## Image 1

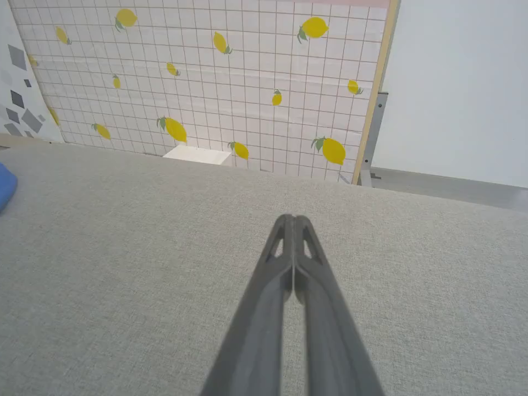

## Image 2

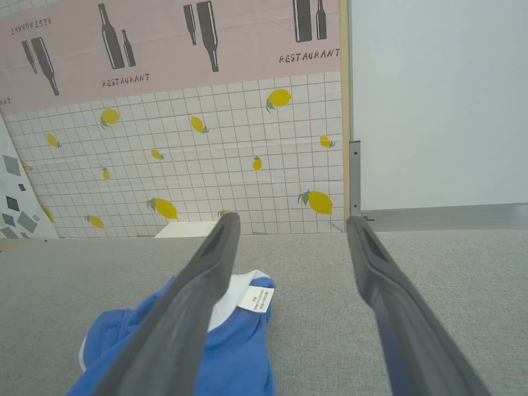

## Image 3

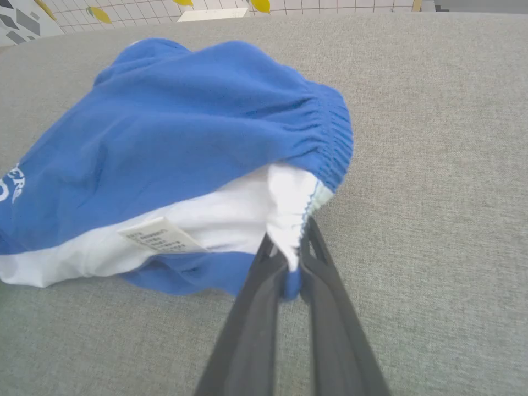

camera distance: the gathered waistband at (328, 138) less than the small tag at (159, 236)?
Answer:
yes
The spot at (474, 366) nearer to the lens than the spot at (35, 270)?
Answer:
yes
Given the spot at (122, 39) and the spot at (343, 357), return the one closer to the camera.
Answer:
spot at (343, 357)
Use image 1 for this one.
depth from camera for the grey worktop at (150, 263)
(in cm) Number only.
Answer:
29.2
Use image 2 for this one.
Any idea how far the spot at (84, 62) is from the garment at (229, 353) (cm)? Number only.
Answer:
106.0
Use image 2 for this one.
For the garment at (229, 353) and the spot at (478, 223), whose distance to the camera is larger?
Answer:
spot at (478, 223)
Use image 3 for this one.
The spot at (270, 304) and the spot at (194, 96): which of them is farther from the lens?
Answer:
spot at (194, 96)
